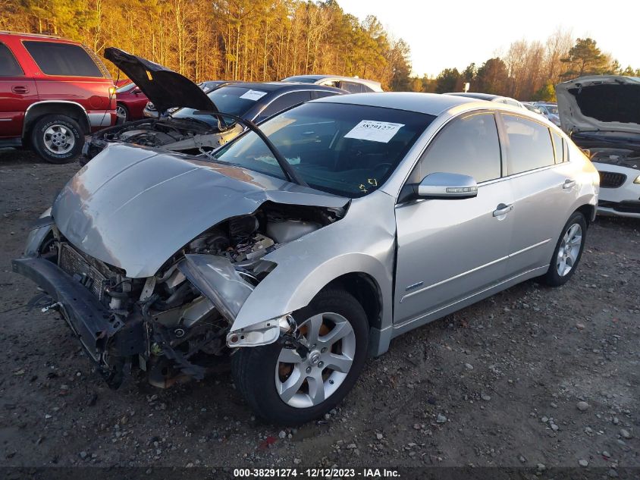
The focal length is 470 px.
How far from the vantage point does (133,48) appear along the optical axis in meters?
28.2

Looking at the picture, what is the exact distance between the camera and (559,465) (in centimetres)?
253

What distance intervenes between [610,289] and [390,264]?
3.43m

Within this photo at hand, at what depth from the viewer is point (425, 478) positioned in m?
2.38

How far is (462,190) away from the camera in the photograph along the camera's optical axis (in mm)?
2845

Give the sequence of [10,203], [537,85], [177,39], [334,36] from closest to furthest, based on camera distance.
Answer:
[10,203], [177,39], [334,36], [537,85]

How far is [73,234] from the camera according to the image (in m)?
2.70

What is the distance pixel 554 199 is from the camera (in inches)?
163

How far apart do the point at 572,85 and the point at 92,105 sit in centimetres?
808

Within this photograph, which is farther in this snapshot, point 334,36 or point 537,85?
point 537,85

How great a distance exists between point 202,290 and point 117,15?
99.6ft

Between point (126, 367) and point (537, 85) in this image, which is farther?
point (537, 85)

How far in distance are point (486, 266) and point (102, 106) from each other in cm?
794

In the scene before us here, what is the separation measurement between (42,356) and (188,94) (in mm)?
2304

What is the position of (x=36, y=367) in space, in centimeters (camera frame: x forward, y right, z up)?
(297, -179, -80)

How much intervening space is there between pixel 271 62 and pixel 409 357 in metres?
42.4

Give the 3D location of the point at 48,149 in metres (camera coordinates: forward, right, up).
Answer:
(8.41, -4.84, 1.61)

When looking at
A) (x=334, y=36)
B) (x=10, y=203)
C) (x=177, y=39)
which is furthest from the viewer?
(x=334, y=36)

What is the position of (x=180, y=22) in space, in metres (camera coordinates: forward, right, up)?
(30.10, -8.92, 13.88)

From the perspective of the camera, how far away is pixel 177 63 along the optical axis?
31445mm

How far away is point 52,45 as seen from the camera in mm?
8371

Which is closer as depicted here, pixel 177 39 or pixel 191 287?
pixel 191 287

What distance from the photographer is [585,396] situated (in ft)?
10.3
